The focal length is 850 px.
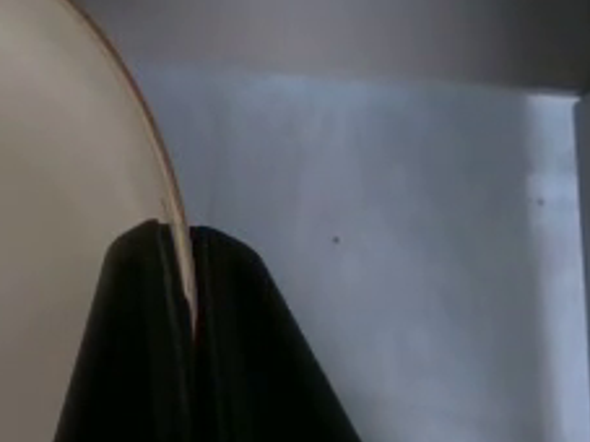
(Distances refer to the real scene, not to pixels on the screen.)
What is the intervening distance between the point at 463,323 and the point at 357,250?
0.105m

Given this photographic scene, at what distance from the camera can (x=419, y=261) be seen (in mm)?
753

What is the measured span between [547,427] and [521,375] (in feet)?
0.151

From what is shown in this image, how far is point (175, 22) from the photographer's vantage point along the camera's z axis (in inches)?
25.29

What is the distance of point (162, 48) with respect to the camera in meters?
0.644

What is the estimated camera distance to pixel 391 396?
74.4 centimetres

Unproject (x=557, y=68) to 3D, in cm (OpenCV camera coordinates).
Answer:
(17.2, -10.2, 63.4)

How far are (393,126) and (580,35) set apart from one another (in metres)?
0.174

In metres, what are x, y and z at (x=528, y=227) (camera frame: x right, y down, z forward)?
(0.185, 0.006, 0.752)

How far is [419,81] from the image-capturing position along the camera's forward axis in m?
0.639

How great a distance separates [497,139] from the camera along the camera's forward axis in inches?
29.90

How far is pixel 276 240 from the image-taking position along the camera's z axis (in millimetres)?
757

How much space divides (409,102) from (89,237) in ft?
2.119

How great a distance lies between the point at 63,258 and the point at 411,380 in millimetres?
632

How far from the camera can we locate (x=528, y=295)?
747 millimetres

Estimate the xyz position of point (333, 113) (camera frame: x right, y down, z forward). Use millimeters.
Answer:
(29, -93, 766)

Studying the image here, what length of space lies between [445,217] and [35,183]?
636mm

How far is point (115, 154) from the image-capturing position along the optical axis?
0.436ft
